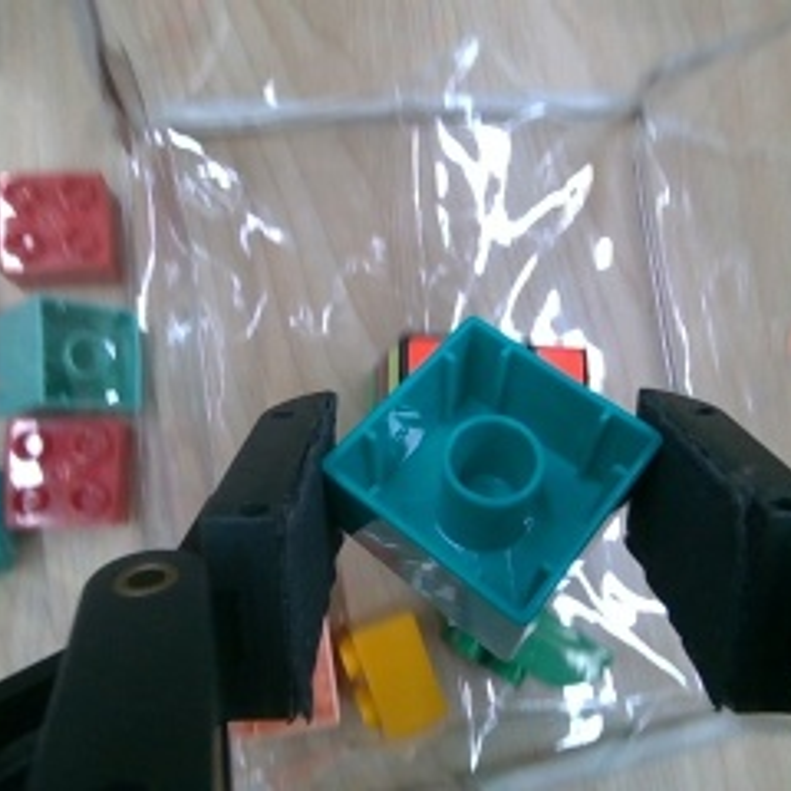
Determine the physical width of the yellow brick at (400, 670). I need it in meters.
0.024
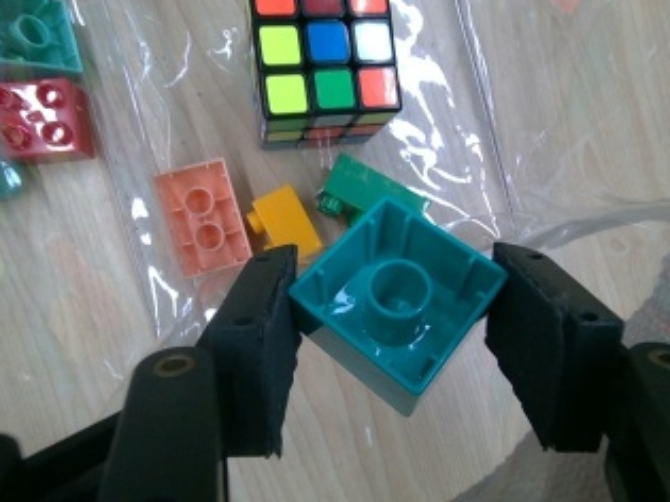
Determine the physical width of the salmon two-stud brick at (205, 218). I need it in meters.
0.031
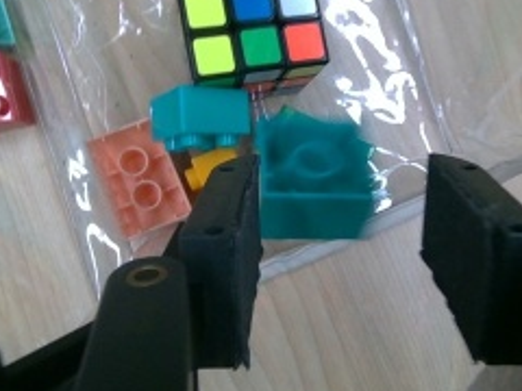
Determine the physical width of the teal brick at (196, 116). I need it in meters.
0.026
